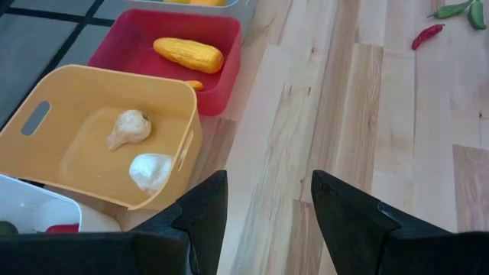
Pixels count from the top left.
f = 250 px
**Which is farther from the fingertips of the gripper in this image, the red bin located at column 164, row 53 or the red chilli?**
the red chilli

**If we drive the gripper forward 28 cm, do the fingertips go past the point where they'd be even with the orange bin located at column 100, row 137?**
yep

**If the orange bin located at column 100, row 137 stays put, must the gripper move to the right to align with it?**
nope

**To get the red chilli onto the orange bin located at column 100, row 137, is the required image direction down or up?**
down

